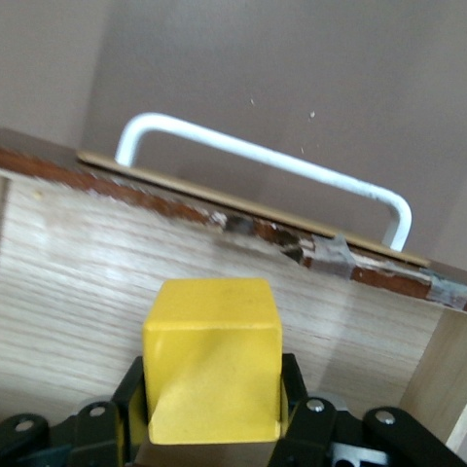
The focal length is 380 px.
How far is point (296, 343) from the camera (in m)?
0.255
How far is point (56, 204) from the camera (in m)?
0.224
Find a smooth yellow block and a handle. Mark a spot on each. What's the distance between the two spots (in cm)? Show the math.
Smooth yellow block: pixel (212, 333), depth ≈ 13.4 cm
Handle: pixel (143, 124), depth ≈ 18.7 cm
Gap in the image plane ≈ 9.8 cm
Depth gap = 18.7 − 13.4 = 5.3 cm
Distance = √(gap in the image plane² + depth gap²) = √(9.8² + 5.3²) = 11.1 cm
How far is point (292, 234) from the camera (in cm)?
18.3
